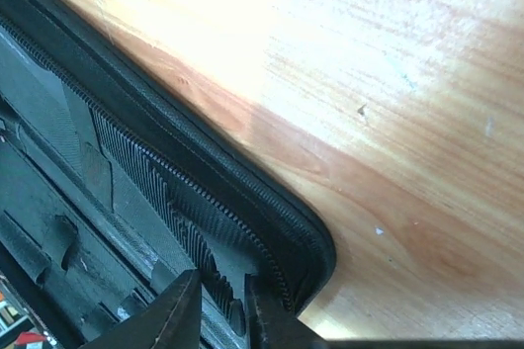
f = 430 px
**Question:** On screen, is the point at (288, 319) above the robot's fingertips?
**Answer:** No

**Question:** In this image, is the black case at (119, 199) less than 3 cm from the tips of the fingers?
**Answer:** No

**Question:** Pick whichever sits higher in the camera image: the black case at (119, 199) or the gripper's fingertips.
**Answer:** The black case at (119, 199)

